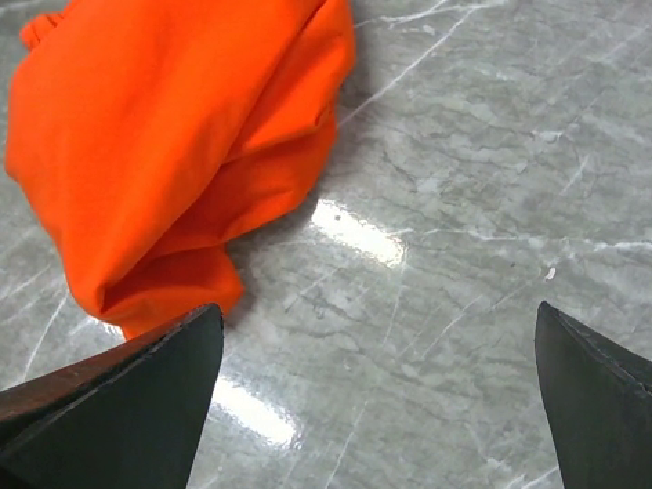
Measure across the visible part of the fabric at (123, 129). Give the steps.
Real size ≈ 19.1 cm
Opposite edges: (8, 129), (334, 129)
Size in the image = 334 - 8 = 326 px
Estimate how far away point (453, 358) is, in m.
0.302
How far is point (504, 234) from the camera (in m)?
0.313
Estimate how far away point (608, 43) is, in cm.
33.0
